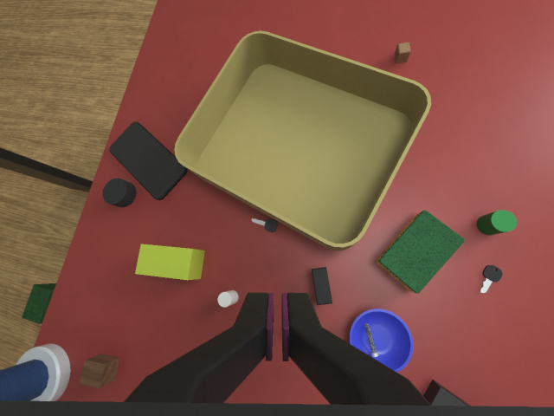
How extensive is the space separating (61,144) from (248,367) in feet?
6.887

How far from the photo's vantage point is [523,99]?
38.4 centimetres

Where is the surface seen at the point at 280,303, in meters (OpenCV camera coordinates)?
(0.006, 0.139, 0.384)

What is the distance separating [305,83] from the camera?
452 millimetres

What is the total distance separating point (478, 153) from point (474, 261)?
15.4 cm

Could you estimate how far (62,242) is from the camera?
1481 millimetres

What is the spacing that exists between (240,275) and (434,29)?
0.507 meters

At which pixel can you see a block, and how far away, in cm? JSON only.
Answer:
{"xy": [321, 286], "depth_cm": 34.9}

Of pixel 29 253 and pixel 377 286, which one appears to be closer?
pixel 377 286

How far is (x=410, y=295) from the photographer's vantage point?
35.6 centimetres

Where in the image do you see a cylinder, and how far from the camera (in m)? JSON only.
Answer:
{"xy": [228, 298], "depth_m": 0.369}

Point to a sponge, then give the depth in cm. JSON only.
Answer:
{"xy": [419, 251], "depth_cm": 33.6}

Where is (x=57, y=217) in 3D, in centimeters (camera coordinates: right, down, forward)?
(-126.9, 5.8, 152.3)

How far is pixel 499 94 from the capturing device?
0.392 metres

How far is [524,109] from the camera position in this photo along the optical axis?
38.1cm

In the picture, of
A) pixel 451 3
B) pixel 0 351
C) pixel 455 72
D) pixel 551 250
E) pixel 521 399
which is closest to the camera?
pixel 521 399

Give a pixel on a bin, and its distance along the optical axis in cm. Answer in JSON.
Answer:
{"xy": [304, 135], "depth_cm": 43.1}

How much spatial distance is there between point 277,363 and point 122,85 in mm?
1889

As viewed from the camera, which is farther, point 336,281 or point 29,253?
point 29,253

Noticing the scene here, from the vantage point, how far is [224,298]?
37.0 centimetres

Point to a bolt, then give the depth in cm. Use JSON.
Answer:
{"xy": [370, 341], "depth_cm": 34.0}

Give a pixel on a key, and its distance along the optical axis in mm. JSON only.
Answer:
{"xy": [267, 224], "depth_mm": 409}

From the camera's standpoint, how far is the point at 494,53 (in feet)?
1.334
